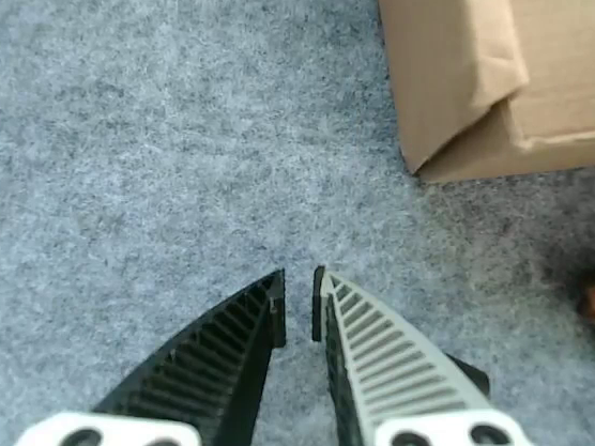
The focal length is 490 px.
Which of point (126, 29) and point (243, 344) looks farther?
point (126, 29)

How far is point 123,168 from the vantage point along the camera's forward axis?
0.127m

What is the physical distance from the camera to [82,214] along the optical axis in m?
0.127

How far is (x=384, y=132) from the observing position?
0.126m

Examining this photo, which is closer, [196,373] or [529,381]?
[196,373]

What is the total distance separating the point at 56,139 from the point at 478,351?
0.122 m

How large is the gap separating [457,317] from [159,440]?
0.275 feet

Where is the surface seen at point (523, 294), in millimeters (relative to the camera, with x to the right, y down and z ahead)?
(58, 18, 125)

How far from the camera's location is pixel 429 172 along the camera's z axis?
0.384 ft

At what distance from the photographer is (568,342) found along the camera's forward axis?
0.413 ft

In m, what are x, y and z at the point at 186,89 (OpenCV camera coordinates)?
(-0.029, -0.035, 0.127)

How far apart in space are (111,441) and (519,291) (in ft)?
0.333

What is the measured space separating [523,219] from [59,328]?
0.403 feet

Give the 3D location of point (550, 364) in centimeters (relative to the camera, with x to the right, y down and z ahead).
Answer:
(6.5, 3.6, 12.6)

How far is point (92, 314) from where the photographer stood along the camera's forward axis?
0.415 feet

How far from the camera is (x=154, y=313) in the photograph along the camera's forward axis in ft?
0.414

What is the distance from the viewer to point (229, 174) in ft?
0.414

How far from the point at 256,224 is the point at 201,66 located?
1.73 inches

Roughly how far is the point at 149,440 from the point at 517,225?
101 mm

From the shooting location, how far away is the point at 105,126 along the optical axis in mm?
127

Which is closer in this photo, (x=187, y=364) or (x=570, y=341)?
(x=187, y=364)
